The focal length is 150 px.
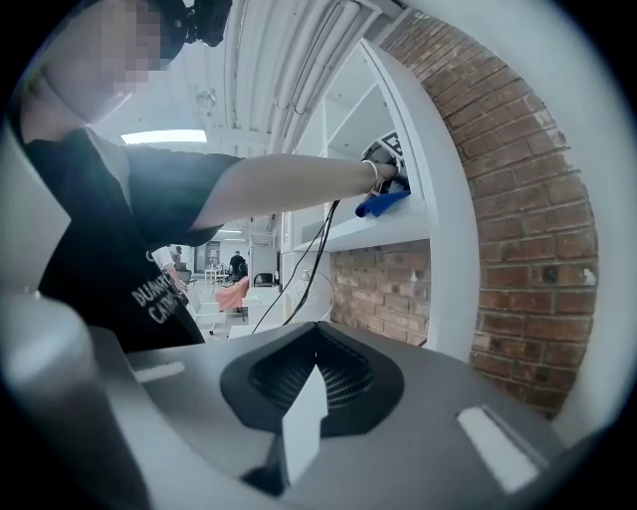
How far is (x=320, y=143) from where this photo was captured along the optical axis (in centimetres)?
78.8

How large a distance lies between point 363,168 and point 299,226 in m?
0.62

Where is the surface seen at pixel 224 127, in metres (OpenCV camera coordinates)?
(-1.252, -1.649, 1.477)

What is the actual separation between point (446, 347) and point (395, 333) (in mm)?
456

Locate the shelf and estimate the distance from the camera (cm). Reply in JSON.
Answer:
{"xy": [388, 227], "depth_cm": 27.3}

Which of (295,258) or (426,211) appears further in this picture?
(295,258)

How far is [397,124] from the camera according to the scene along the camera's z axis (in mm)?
199

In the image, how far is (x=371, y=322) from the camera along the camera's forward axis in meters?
0.66

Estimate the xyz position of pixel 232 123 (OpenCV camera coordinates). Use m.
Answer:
(-1.117, -1.673, 1.445)

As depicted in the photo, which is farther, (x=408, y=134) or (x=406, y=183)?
(x=406, y=183)

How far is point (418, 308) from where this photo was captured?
0.45 m

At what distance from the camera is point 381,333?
1.956ft

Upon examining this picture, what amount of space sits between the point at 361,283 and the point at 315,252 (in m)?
0.31

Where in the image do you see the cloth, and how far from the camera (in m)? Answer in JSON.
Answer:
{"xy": [382, 203], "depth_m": 0.213}

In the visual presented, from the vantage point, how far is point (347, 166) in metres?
0.23

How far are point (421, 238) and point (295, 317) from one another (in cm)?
69.8

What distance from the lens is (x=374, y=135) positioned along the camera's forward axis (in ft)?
1.27

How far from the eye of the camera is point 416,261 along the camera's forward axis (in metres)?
0.47
